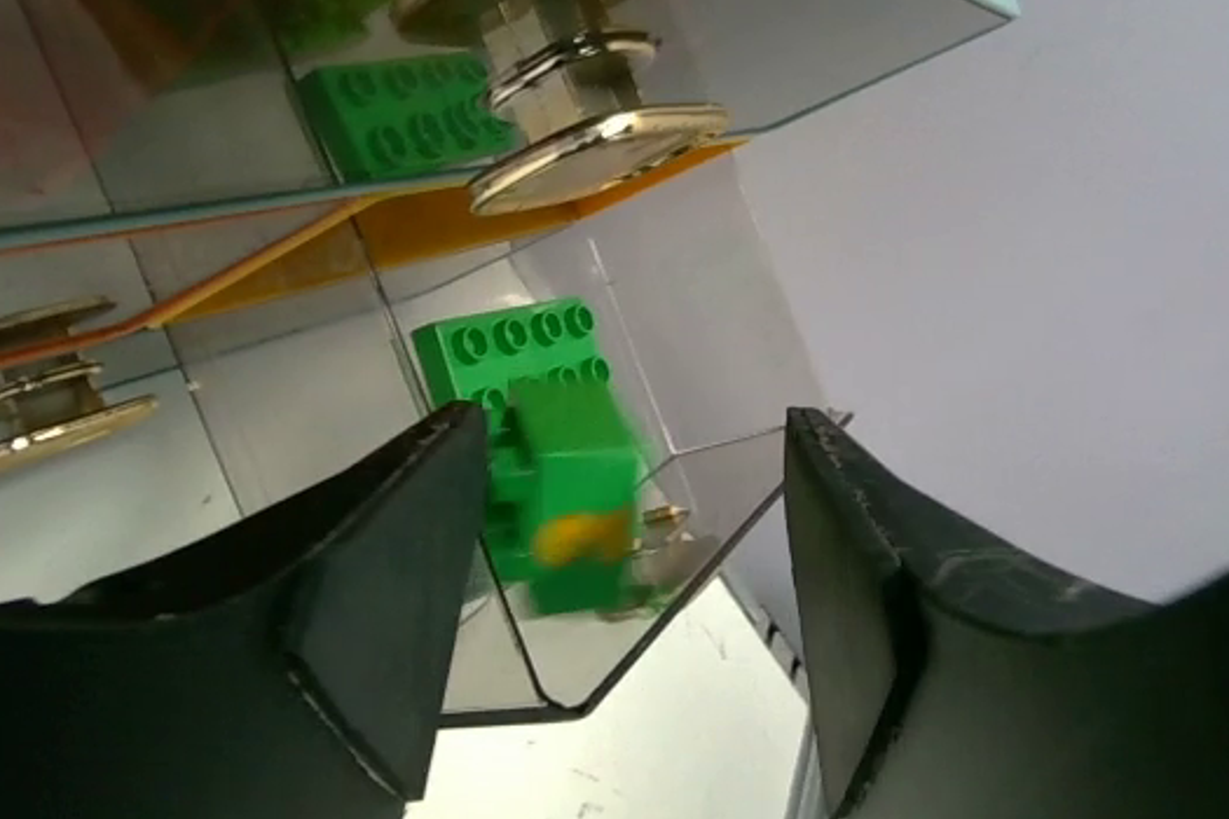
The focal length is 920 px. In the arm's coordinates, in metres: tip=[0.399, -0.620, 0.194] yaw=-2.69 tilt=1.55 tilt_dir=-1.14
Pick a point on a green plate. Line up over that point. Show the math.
Green plate: pixel (516, 349)
Going straight down, the gripper lands at: (94, 626)
Offset right in the picture ≈ 0.036 m
Offset up in the picture ≈ 0.065 m
Picture right, in the arm's axes = (cos(yaw), sin(yaw)) = (cos(-2.69), sin(-2.69)) = (-0.900, -0.436)
Picture up, in the arm's axes = (-sin(yaw), cos(yaw)) = (0.436, -0.900)
Move = offset right × picture right + offset up × picture up = 0.036 × (-0.900, -0.436) + 0.065 × (0.436, -0.900) = (-0.004, -0.074) m
Target = tip + move = (0.399, -0.620) + (-0.004, -0.074) = (0.395, -0.694) m
Length of the move = √((-0.004)² + (-0.074)²) = 0.074 m
Lined up before moving (within 0.02 m)? 0.074 ≥ 0.02, so no
